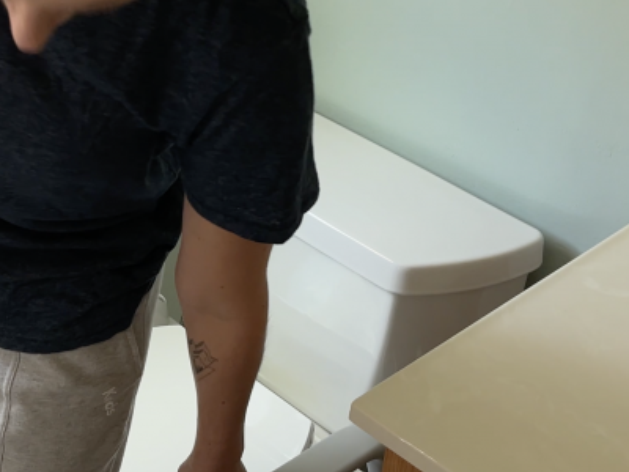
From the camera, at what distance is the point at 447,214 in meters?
1.34

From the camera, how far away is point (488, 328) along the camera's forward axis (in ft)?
3.37

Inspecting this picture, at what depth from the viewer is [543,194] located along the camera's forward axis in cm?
137

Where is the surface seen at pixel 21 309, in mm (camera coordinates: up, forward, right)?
(-62, 931, -243)

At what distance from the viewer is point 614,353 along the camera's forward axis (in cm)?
103

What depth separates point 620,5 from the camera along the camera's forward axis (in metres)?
1.23

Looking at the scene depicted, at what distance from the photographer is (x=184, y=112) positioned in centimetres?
79

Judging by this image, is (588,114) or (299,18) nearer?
(299,18)

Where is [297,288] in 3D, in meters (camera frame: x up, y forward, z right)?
(-0.06, 1.37, -0.02)

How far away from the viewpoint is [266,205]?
2.72 ft

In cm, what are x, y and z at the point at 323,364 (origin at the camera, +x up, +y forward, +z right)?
(-15, 139, 1)

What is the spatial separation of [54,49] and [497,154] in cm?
74

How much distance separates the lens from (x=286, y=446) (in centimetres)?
135

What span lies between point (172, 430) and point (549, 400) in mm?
523

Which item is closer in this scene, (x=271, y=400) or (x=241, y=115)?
(x=241, y=115)

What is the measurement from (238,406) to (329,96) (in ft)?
1.95

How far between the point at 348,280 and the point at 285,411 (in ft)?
0.67

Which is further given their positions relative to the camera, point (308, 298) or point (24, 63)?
point (308, 298)

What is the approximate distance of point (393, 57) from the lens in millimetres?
1438

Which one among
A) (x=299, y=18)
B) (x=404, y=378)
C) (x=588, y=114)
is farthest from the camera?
(x=588, y=114)

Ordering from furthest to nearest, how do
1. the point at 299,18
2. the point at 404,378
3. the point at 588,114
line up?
the point at 588,114 > the point at 404,378 > the point at 299,18

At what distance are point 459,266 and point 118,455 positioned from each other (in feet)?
1.37

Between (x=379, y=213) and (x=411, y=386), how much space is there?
41cm
